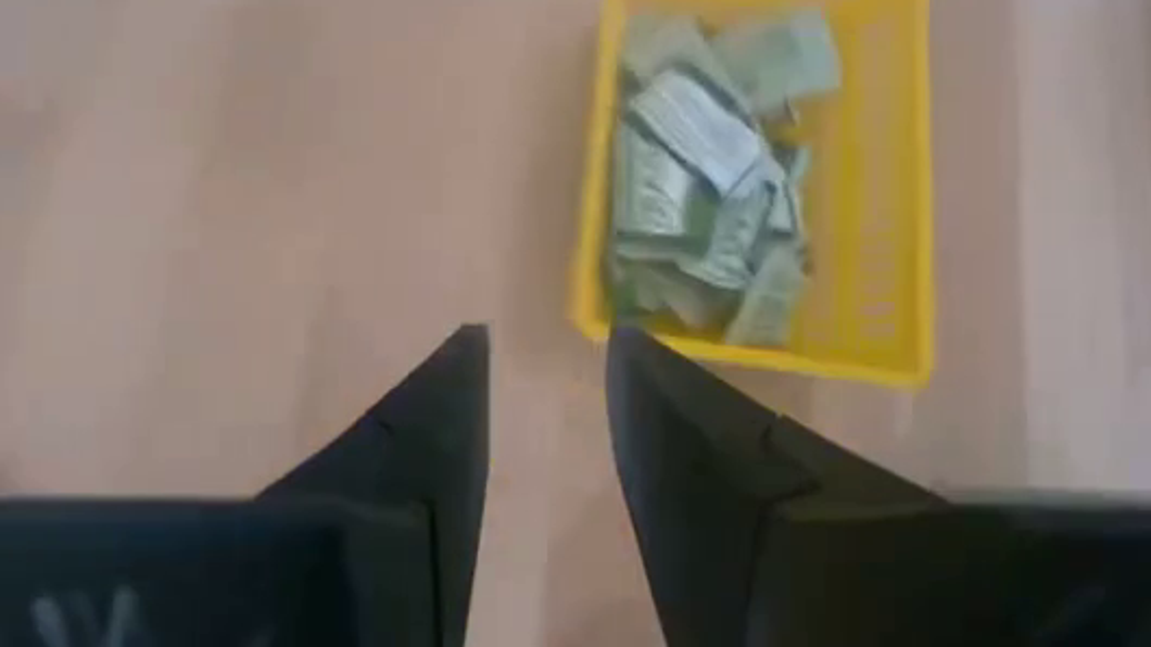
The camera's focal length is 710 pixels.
Q1. Exceeds 2.3 inches in width: the pale green sachet at (778, 55)? Write 1 for yes and 0 for no.
A1. 0

Q2. How far away from the viewer does the pale green sachet at (778, 55) sit, in inches? No need to be exact. Don't use digits.
A2. ten inches

